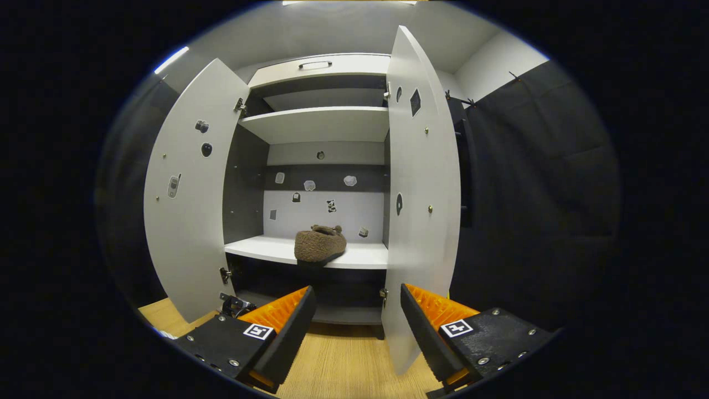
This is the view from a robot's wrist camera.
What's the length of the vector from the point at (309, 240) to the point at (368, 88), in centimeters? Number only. 58.5
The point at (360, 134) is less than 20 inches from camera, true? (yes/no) no
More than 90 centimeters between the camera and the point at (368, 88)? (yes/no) no
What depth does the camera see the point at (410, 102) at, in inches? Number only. 8.8
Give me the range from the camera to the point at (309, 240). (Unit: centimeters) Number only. 35.1
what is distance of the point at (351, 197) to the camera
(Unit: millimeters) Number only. 708
